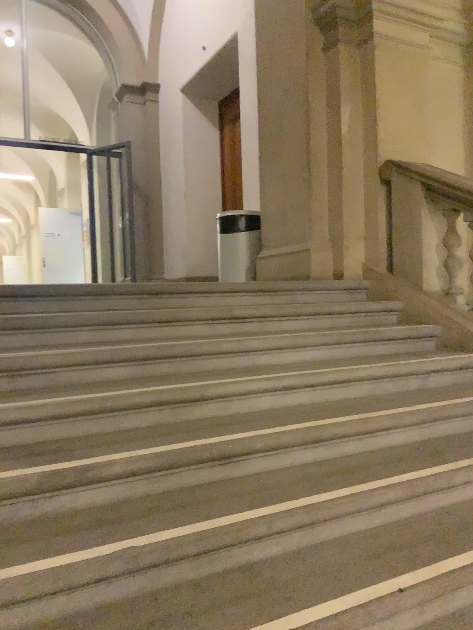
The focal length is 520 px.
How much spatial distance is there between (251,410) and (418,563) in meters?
0.88

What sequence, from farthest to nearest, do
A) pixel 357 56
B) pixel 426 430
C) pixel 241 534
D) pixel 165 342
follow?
pixel 357 56 → pixel 165 342 → pixel 426 430 → pixel 241 534

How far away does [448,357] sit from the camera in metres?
3.09

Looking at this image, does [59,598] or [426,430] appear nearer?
[59,598]

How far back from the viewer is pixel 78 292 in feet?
9.64

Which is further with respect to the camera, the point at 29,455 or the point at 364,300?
the point at 364,300

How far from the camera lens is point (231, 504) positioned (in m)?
1.74

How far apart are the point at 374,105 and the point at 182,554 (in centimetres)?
337

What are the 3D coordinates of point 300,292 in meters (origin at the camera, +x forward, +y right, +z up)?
(3.46, 0.43, 0.10)

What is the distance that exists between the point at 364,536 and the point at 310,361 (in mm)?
1088

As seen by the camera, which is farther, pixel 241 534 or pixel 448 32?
pixel 448 32

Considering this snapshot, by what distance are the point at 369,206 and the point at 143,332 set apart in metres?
2.04

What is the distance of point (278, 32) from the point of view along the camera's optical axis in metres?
4.19

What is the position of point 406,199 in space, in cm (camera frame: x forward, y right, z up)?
(363, 118, 75)

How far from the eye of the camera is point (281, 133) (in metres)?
4.25

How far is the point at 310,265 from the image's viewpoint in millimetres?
4000

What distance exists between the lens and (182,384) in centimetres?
234

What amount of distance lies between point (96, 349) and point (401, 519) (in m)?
1.46

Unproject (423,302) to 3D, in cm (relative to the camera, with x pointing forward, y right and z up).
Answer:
(337, 121, 3)

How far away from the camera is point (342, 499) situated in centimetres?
179

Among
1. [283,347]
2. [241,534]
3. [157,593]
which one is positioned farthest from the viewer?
[283,347]

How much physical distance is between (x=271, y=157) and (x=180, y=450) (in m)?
3.05

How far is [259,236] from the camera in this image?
4.67 m
